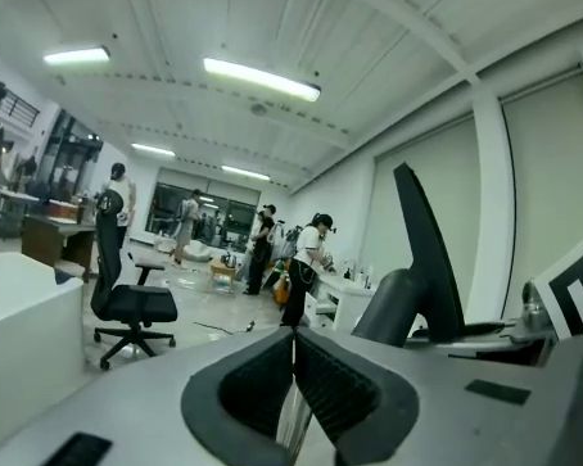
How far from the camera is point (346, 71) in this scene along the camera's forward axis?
164.7 cm

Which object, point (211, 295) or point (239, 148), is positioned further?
point (239, 148)

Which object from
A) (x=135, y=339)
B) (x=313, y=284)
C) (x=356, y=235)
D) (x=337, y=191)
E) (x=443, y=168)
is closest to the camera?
(x=135, y=339)

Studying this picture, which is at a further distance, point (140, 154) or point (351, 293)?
point (140, 154)

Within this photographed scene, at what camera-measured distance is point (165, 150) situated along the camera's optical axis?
13.062 ft

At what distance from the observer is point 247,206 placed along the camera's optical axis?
502.2 cm

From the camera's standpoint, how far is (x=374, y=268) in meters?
2.272

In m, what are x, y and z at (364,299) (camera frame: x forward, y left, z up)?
(1.758, -0.699, -0.648)

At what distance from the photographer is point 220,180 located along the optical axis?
483.5 centimetres

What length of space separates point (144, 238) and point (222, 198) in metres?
2.443

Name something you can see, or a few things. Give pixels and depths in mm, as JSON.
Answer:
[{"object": "nozzle", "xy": [424, 252], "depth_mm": 147}]

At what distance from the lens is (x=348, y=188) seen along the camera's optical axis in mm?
3045

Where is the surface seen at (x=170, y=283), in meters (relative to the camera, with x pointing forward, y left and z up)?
(2.775, 1.943, -0.806)

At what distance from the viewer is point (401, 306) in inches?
4.81

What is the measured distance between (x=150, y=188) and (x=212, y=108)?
10.252 ft

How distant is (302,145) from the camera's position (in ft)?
11.798

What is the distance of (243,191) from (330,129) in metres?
2.942

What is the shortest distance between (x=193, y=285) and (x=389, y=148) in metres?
3.685
